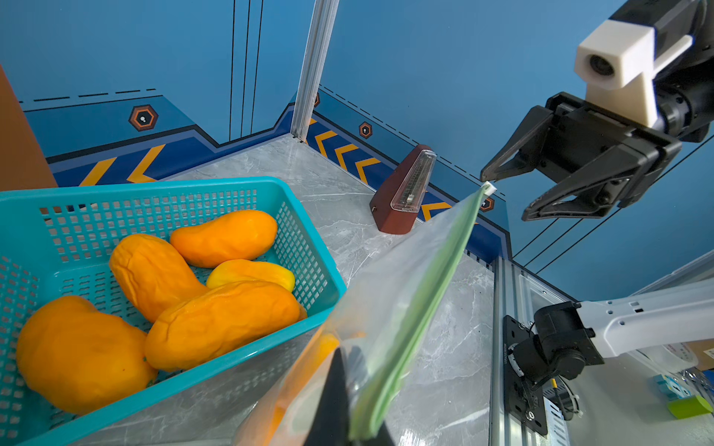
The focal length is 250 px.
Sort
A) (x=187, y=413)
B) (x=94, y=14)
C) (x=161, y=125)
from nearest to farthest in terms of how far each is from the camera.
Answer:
(x=187, y=413), (x=94, y=14), (x=161, y=125)

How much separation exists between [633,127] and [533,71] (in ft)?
1.397

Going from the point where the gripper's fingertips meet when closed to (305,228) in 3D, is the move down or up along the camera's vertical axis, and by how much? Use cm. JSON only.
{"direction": "up", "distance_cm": 3.7}

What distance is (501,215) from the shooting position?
679mm

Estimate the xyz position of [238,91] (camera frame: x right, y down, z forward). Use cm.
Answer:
(-25.6, -27.6, 57.9)

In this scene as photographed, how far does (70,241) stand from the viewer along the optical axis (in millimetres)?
319

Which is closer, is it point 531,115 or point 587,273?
point 531,115

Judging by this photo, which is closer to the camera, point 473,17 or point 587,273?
point 473,17

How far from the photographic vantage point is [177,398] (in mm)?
287

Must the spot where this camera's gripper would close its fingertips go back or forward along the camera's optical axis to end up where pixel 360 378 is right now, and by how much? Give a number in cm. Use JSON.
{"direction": "back", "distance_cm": 1.9}

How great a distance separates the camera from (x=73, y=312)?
0.262 meters

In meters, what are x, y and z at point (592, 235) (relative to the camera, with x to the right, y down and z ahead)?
(0.592, 0.037, 0.607)

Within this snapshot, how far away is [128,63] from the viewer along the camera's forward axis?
376 mm

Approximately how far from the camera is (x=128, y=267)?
30.5 centimetres

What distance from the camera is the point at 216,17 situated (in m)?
0.450

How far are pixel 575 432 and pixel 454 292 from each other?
0.279 meters

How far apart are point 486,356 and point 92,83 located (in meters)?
0.766

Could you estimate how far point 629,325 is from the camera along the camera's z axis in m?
0.349

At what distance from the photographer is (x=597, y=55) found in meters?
0.172

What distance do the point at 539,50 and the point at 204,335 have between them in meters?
0.737

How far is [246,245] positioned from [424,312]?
0.360m

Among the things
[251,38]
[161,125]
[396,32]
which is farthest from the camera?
[396,32]

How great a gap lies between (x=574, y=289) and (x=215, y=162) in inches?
38.70

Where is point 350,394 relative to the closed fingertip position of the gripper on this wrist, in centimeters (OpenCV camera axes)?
(0.0, -0.4, -2.4)

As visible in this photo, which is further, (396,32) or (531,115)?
(396,32)

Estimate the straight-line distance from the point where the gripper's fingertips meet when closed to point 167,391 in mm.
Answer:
207

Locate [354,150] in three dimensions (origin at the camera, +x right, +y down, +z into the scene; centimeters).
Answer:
(1.8, -20.6, 80.7)
